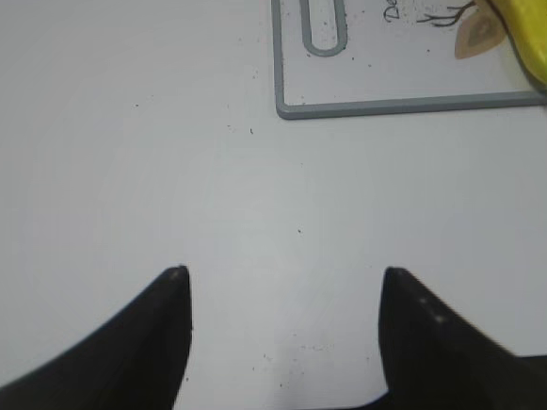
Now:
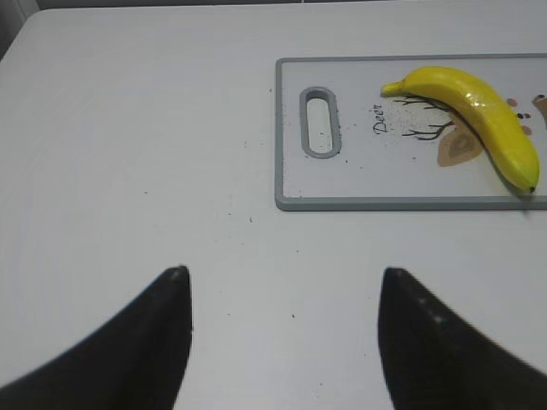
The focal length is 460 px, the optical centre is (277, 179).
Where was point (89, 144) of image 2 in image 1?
[69, 50]
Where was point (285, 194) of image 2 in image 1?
[286, 102]
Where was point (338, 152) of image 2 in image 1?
[344, 47]
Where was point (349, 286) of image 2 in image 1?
[355, 198]
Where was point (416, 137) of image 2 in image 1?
[432, 23]
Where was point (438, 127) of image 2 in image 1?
[457, 10]
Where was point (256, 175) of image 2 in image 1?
[254, 79]
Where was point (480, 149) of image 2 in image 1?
[503, 35]
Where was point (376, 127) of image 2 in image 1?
[387, 13]
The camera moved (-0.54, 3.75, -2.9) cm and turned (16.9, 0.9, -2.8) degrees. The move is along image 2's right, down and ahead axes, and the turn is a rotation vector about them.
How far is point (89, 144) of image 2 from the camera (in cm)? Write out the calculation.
Same point in image 1: (69, 50)
Lens distortion: small
Without the rotation = (69, 50) rotated by (-16.9, -0.9, 2.8) degrees = (72, 179)
Parallax in y = 179 - 144 = 35 px
Pixels from centre = 179 - 179 = 0 px
Depth = (focal length · move down - pixels from centre · move ahead) / parallax = (460 · 3.75 - 0 · (-2.9)) / 35 = (1725 - 0) / 35 = 1725 / 35 = 49.3 cm
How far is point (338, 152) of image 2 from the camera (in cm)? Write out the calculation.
Same point in image 1: (344, 47)
Lens distortion: small
Without the rotation = (344, 47) rotated by (-16.9, -0.9, 2.8) degrees = (337, 189)
Parallax in y = 189 - 152 = 37 px
Pixels from centre = 189 - 179 = 10 px
Depth = (focal length · move down - pixels from centre · move ahead) / parallax = (460 · 3.75 - 10 · (-2.9)) / 37 = (1725 - (-29)) / 37 = 1754 / 37 = 47.4 cm
